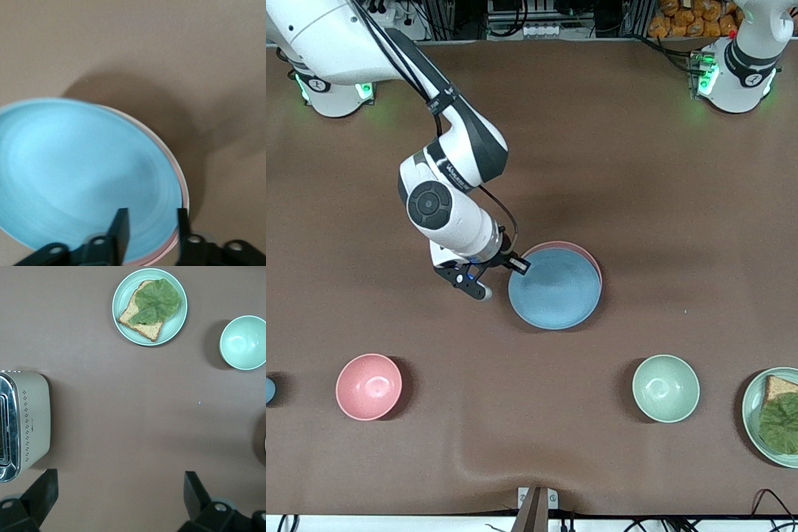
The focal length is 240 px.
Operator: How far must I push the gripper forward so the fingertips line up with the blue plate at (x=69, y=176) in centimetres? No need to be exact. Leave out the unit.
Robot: 7
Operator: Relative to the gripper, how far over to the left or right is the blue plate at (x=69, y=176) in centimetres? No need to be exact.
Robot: 9 left
